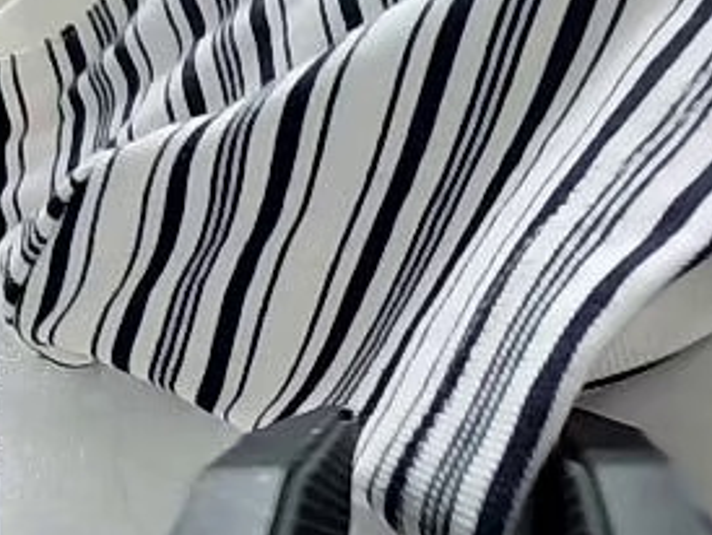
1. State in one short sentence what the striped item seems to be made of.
It seems to be made of woven or knitted fabric.
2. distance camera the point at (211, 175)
0.15 m
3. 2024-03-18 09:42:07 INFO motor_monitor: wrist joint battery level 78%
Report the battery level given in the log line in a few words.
78%
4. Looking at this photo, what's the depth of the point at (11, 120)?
0.20 m
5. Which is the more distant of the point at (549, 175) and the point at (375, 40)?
the point at (375, 40)
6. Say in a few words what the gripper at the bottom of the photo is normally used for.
Grasping and holding objects
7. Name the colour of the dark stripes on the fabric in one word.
Black
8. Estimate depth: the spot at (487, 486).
0.08 m
